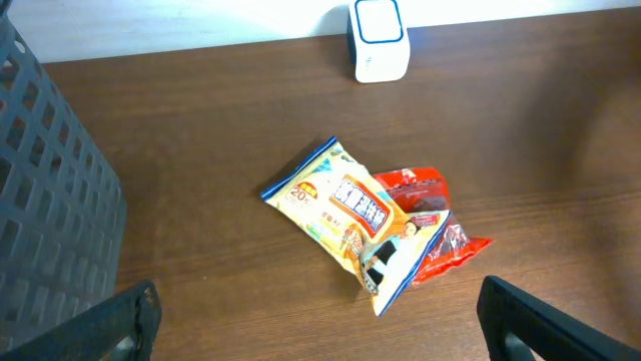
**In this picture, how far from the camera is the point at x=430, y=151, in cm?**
about 49.9 cm

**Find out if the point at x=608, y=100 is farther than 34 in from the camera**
nope

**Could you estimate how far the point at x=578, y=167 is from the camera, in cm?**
about 49.4 cm

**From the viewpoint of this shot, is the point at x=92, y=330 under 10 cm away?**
yep

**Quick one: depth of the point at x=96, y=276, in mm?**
about 326 mm

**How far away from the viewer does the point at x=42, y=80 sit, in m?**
about 0.266 m

